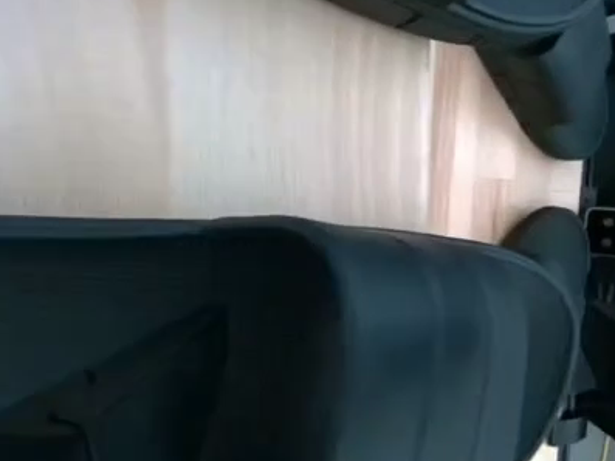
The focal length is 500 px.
what depth is pixel 569,438 at
A. 0.795m
B. 1.404m
C. 0.450m
Answer: C
What is the depth value of pixel 556,124?
A. 0.104m
B. 0.716m
C. 0.377m
D. 0.198m
Answer: C
Check whether pixel 575,437 lies at a greater depth than pixel 477,96.
A. No
B. Yes
Answer: B
Please tell me the depth of pixel 609,254 as seen from the camera.
A. 0.418m
B. 0.286m
C. 0.892m
D. 0.610m
Answer: A
How far back from the lens is pixel 530,226?
A. 0.376m
B. 0.179m
Answer: A
